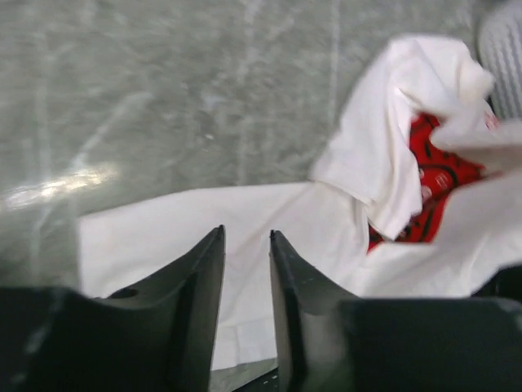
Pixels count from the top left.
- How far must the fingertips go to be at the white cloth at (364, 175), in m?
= 0.261
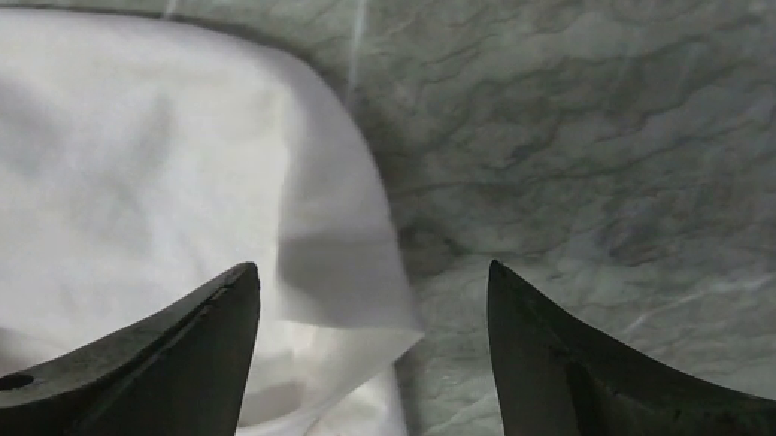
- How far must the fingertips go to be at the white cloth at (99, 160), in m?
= 0.087
